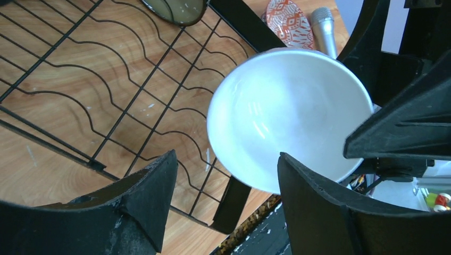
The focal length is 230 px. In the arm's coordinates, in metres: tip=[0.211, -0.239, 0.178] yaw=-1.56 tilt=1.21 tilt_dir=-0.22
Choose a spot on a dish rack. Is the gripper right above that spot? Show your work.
Dish rack: pixel (61, 17)
Going straight down, the gripper lands at: (158, 171)
Error right in the picture ≈ -0.127 m
Error up in the picture ≈ 0.164 m
Picture right, in the arm's axes = (cos(yaw), sin(yaw)) = (cos(-1.56), sin(-1.56)) = (0.011, -1.000)
Picture up, in the arm's axes = (-sin(yaw), cos(yaw)) = (1.000, 0.011)
Move = error right × picture right + error up × picture up = -0.127 × (0.011, -1.000) + 0.164 × (1.000, 0.011) = (0.163, 0.129) m
Goal = tip + move = (0.211, -0.239) + (0.163, 0.129) = (0.374, -0.110) m
Length of the move = √(0.163² + 0.129²) = 0.208 m
Lined up (within 0.02 m)? 0.208 ≥ 0.02, so no
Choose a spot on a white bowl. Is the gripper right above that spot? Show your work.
White bowl: pixel (290, 104)
Going straight down, the gripper lands at: (158, 171)
Error right in the picture ≈ 0.049 m
Error up in the picture ≈ 0.043 m
Picture right, in the arm's axes = (cos(yaw), sin(yaw)) = (cos(-1.56), sin(-1.56)) = (0.011, -1.000)
Picture up, in the arm's axes = (-sin(yaw), cos(yaw)) = (1.000, 0.011)
Move = error right × picture right + error up × picture up = 0.049 × (0.011, -1.000) + 0.043 × (1.000, 0.011) = (0.044, -0.049) m
Goal = tip + move = (0.211, -0.239) + (0.044, -0.049) = (0.255, -0.288) m
Length of the move = √(0.044² + (-0.049)²) = 0.066 m
Lined up (within 0.02 m)? 0.066 ≥ 0.02, so no
